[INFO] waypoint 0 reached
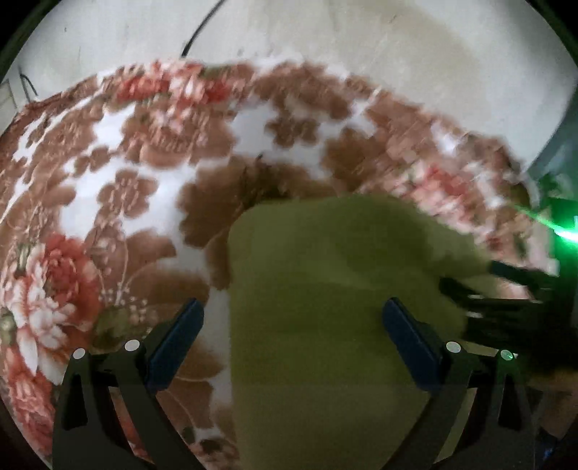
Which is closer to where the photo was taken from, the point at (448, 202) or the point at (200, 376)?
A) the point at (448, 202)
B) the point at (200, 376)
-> B
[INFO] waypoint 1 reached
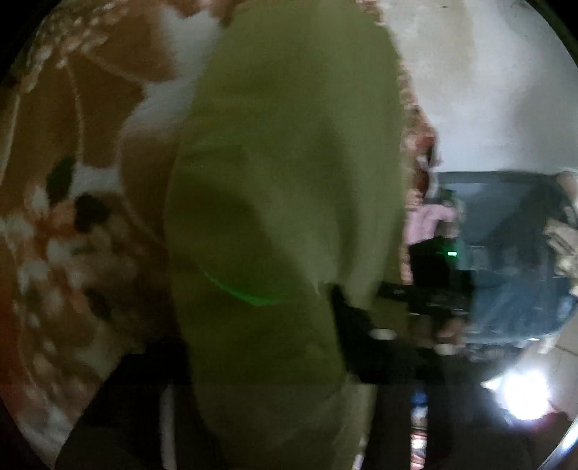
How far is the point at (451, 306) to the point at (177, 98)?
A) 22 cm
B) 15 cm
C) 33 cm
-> C
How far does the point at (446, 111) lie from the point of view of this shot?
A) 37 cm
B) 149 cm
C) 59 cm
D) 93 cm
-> C
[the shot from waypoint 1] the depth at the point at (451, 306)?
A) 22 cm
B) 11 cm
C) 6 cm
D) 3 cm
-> A
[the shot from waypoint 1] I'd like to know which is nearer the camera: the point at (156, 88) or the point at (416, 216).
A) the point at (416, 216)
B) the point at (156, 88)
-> B
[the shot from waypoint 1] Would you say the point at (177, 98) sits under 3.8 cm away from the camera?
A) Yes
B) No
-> B
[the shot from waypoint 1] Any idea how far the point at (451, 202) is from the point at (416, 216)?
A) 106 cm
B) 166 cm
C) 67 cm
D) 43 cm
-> D
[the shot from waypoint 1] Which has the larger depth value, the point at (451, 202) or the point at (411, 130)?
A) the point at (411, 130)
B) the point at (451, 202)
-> B
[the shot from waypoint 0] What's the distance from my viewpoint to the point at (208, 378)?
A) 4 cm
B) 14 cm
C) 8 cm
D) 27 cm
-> B
